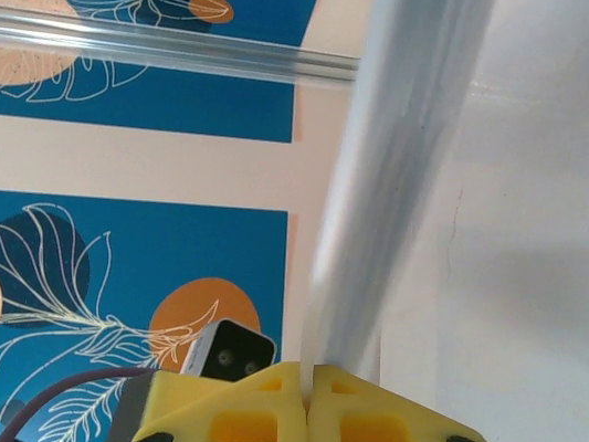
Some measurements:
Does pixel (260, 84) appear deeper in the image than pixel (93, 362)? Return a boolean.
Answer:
true
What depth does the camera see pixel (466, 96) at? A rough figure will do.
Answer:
421 mm
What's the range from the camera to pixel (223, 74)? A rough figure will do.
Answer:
679 mm
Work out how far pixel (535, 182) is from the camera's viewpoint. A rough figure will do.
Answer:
313 mm
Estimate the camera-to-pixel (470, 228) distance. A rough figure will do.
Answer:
396 mm
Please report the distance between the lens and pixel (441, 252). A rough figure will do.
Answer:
445 mm
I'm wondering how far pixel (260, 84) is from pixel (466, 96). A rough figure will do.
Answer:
359 mm
